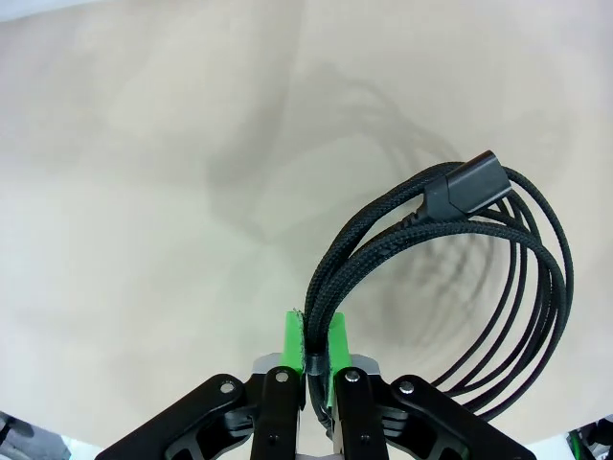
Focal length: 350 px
Q: Find the depth of the surface at 318,34.
A: roughly 150 millimetres
Q: Pick the farther one: the surface at 581,332 or the surface at 119,104.
A: the surface at 581,332
Q: nearer the camera? the surface at 186,340 or the surface at 94,440
A: the surface at 186,340
Q: Which lies at the greater depth: the surface at 336,321 or the surface at 155,274?
A: the surface at 155,274
